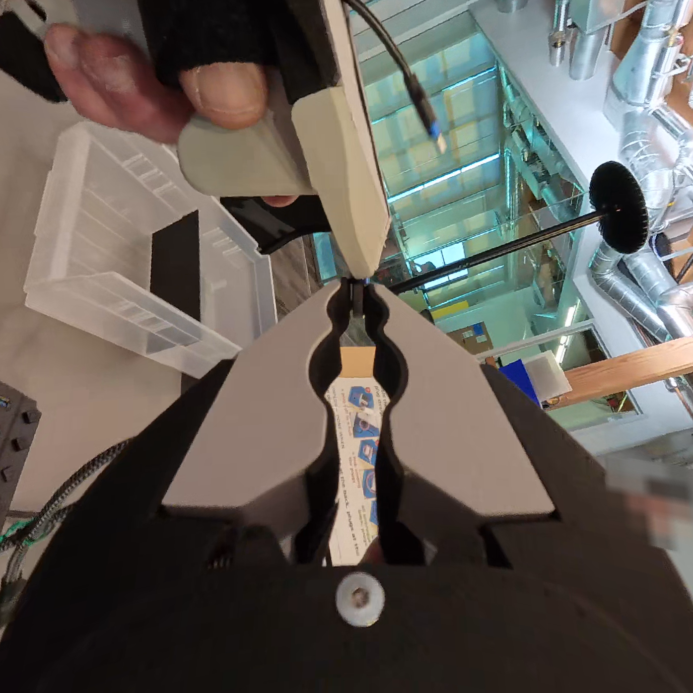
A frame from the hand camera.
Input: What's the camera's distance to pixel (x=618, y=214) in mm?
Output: 1642
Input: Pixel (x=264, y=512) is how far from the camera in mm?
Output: 67
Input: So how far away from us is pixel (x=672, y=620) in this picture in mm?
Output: 53
